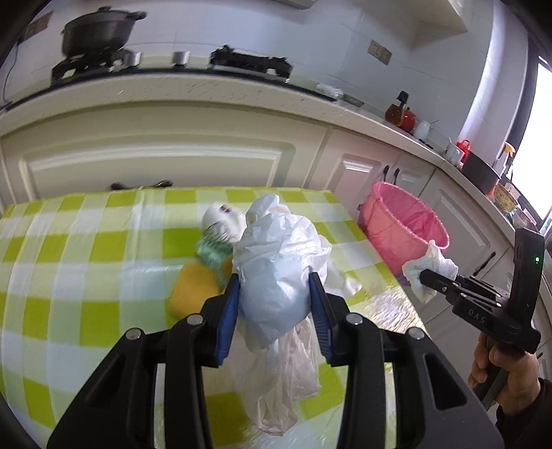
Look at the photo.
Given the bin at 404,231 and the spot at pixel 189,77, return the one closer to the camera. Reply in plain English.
The spot at pixel 189,77, it seems.
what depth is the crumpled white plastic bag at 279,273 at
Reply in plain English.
Close to 10.1 cm.
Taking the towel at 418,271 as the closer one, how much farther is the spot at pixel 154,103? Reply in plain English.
It's 4.6 cm deeper.
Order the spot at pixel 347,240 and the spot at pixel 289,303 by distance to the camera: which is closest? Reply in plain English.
The spot at pixel 289,303 is closest.
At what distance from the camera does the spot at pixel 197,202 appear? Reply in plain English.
Looks like 34.4 cm.
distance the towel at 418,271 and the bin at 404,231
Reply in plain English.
It comes to 16.3 cm.
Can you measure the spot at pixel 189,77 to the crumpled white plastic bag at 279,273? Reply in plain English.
About 29.6 cm.
